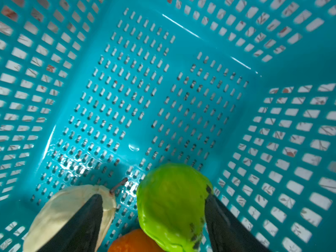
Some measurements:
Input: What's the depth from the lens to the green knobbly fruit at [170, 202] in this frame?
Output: The depth is 11.1 cm.
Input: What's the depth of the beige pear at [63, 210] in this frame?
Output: The depth is 11.8 cm.
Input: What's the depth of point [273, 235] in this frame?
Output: The depth is 11.0 cm.
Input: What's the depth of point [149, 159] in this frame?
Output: The depth is 17.1 cm.
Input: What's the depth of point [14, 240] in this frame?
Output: The depth is 13.9 cm.
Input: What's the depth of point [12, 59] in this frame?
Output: The depth is 9.5 cm.
